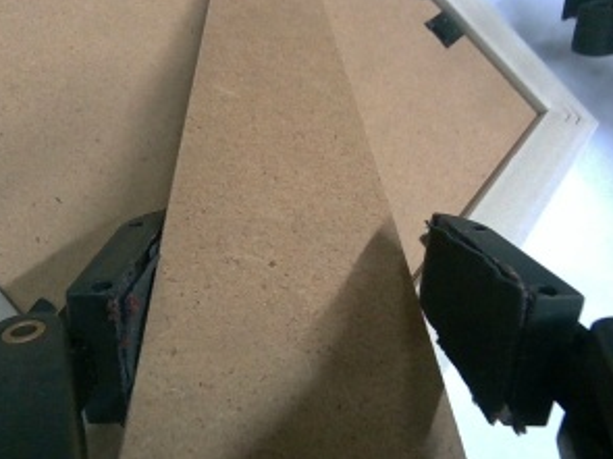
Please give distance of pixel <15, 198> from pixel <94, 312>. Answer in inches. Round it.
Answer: About 3 in apart.
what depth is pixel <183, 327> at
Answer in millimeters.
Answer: It's about 73 mm away.
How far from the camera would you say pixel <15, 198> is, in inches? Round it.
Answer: Looks like 4 in.
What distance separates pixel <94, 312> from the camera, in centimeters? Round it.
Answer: Approximately 6 cm.
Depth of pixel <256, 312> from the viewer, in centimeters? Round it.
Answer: 8 cm or so.
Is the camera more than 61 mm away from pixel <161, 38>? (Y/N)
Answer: Y
